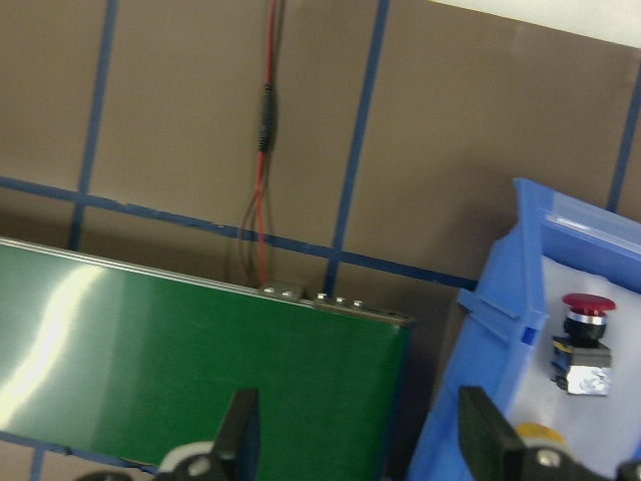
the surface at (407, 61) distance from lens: 0.414 m
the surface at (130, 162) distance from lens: 0.423 m
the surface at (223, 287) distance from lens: 0.361 m
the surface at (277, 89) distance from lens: 0.417 m
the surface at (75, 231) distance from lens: 0.427 m
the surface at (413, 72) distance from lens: 0.415 m
